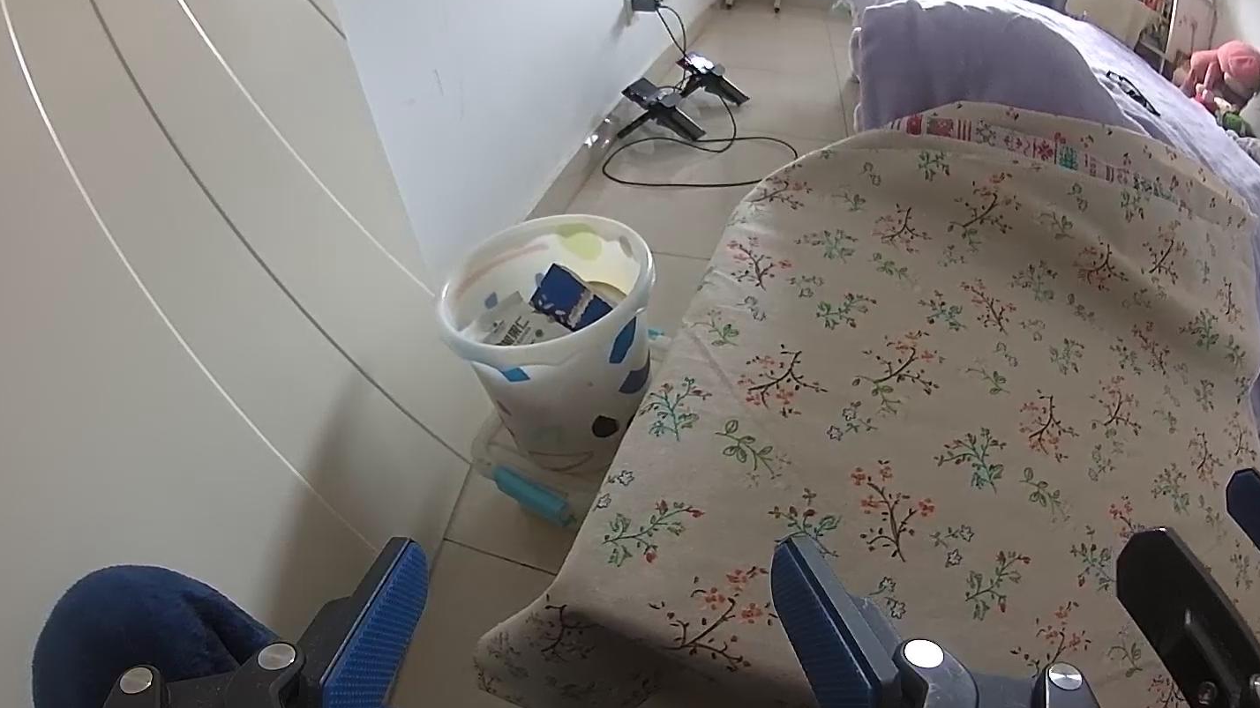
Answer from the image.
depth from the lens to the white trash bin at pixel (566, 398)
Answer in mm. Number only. 445
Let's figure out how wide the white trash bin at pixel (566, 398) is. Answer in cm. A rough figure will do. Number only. 17
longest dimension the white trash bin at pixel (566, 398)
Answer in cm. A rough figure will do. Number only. 24
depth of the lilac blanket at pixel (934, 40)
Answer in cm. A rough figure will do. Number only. 34
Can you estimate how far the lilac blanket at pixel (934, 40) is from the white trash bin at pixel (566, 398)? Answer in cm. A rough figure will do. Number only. 47
